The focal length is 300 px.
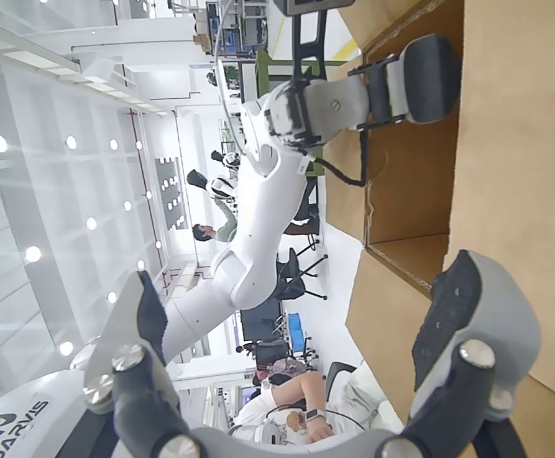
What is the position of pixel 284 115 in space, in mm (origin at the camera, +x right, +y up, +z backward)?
(4, 89, -239)

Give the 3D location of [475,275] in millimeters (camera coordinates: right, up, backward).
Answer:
(58, -14, -82)

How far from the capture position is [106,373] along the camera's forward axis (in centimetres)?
7.8

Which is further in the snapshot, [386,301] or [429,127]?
[429,127]

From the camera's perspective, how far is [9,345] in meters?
4.082

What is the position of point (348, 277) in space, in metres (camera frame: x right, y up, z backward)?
(0.617, -0.441, -2.641)

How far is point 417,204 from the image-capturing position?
0.387 meters

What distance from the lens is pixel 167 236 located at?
6.833 meters

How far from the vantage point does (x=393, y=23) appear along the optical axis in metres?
0.262

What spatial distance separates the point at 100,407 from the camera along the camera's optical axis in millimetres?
72

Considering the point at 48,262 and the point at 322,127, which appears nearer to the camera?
the point at 322,127

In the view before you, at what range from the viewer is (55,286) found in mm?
4760

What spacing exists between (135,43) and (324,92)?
6.967m

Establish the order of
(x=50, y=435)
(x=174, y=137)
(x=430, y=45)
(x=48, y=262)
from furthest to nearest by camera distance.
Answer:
1. (x=174, y=137)
2. (x=48, y=262)
3. (x=50, y=435)
4. (x=430, y=45)

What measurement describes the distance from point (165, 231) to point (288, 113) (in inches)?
278.62

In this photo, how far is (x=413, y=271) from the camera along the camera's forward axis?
28.2 cm

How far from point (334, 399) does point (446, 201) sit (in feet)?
2.974

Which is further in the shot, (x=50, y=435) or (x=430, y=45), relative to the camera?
(x=50, y=435)

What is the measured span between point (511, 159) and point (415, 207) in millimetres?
242

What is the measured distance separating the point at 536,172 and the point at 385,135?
24.5cm

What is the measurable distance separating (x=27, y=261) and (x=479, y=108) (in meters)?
5.932

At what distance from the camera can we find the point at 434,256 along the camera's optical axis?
1.038 ft

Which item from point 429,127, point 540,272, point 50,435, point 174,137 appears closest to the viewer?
point 540,272
